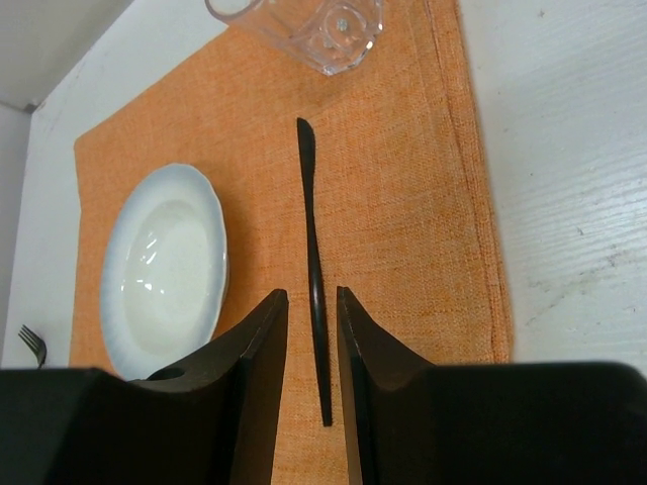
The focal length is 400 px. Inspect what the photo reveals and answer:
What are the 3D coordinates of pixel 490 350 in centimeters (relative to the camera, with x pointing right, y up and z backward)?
(7.7, -4.9, -18.6)

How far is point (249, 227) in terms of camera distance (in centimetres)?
30.8

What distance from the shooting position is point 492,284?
0.618 ft

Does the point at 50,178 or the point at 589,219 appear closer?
the point at 589,219

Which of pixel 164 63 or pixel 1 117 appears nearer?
pixel 164 63

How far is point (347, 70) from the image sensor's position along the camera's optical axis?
272 mm

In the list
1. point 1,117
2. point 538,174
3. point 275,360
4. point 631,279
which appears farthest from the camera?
point 1,117

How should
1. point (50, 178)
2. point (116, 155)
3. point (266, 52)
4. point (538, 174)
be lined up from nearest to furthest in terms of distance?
point (538, 174) → point (266, 52) → point (116, 155) → point (50, 178)

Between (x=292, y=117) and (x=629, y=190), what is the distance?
21.4cm

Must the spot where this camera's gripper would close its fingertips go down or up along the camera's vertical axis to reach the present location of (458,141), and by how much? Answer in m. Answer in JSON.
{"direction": "up", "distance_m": 0.074}

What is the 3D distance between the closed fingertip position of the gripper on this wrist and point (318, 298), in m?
0.105

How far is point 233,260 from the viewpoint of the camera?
315 mm

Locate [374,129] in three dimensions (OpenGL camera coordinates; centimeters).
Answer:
(3.1, 7.3, -25.1)

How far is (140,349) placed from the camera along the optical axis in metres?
0.325

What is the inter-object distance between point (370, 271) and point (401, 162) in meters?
0.067

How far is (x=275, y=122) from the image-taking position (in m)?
0.309

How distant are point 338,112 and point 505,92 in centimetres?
10.6

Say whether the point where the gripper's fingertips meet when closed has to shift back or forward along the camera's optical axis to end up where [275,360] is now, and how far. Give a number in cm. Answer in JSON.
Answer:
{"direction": "back", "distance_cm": 2.8}

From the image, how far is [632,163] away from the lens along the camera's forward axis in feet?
0.567

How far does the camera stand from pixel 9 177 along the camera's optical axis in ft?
2.471

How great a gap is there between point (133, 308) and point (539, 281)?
1.049 feet

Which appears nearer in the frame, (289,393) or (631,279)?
(631,279)

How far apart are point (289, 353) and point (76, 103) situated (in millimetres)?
574

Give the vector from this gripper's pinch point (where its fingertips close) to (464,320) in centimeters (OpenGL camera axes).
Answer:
(7.3, -1.8, -4.6)

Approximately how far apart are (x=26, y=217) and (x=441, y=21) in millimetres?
719

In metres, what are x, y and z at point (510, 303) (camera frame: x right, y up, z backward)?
(0.090, -0.028, -0.194)

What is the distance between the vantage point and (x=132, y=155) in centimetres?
43.4
